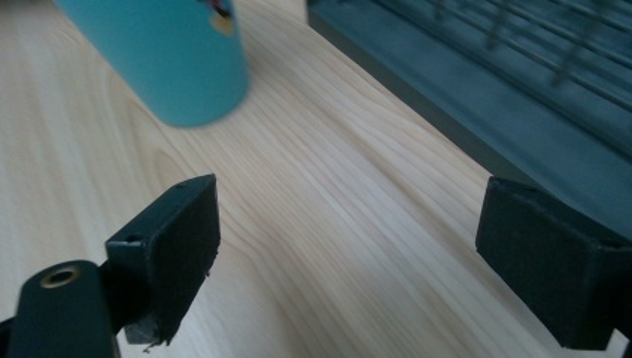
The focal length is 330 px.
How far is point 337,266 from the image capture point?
0.428 feet

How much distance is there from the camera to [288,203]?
148 millimetres

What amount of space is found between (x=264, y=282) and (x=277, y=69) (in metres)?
0.13

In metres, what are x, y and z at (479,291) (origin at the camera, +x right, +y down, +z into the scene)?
(0.061, 0.042, 0.121)

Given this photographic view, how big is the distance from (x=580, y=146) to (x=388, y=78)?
0.09 m

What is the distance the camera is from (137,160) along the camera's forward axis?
0.17m

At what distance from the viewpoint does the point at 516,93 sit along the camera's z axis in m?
0.15

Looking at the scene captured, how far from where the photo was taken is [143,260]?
0.06 meters

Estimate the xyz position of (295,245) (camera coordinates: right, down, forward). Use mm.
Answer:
(-8, 28, 137)

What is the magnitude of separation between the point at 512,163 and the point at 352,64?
107mm

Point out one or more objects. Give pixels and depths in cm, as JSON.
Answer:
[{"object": "basket", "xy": [479, 90], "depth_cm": 15.2}, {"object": "teal cup", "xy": [164, 61], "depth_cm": 14.3}]

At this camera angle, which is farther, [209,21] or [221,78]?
[221,78]

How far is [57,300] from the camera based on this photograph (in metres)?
0.05

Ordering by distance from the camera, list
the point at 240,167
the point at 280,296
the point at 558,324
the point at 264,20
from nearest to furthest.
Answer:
the point at 558,324 → the point at 280,296 → the point at 240,167 → the point at 264,20

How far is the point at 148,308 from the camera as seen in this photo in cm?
6.3

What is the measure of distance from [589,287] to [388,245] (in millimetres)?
77

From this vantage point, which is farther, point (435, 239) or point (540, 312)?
point (435, 239)

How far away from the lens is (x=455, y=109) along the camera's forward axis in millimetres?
151
